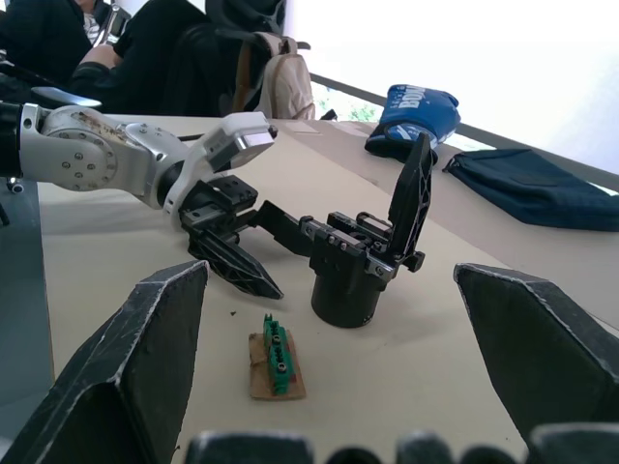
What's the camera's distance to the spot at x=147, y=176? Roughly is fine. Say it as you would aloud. three hundred eight millimetres
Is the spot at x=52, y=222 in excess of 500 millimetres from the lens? no
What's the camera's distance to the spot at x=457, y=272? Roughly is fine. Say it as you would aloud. one hundred two millimetres
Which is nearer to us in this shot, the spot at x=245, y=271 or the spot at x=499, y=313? the spot at x=499, y=313
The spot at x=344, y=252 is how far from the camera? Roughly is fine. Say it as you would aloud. two hundred thirty-five millimetres
